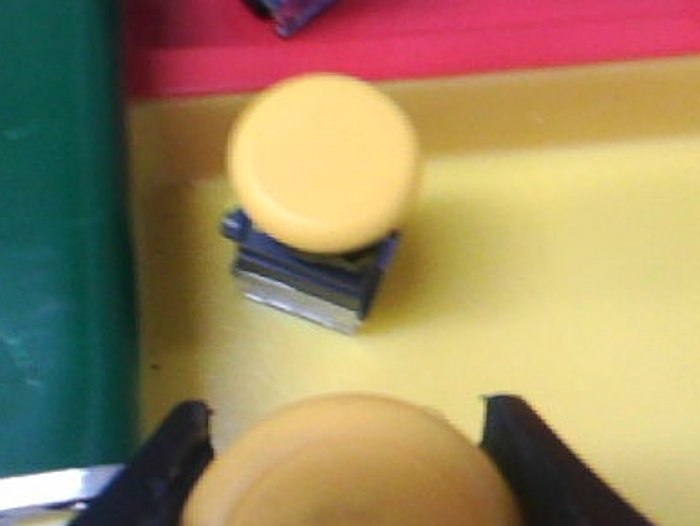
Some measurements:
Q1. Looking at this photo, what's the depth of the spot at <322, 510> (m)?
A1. 0.088 m.

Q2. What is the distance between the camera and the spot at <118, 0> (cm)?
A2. 20.1 cm.

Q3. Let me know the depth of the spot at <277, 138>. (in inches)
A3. 6.9 in.

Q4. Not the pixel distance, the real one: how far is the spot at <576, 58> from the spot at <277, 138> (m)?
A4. 0.104 m.

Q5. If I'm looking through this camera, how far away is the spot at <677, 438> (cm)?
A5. 24.1 cm.

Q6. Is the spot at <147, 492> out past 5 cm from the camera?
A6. Yes.

